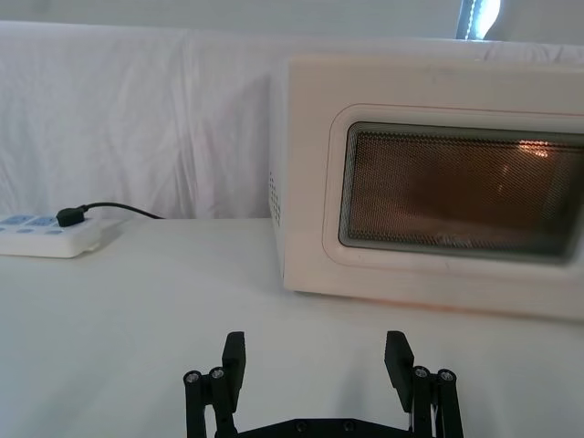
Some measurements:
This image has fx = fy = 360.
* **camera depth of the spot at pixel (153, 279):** 43.5 cm.
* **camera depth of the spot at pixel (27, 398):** 27.2 cm.
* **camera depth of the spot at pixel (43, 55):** 56.6 cm.
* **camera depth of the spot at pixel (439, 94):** 33.1 cm.
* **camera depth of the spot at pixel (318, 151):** 33.8 cm.
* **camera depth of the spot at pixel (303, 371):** 30.5 cm.
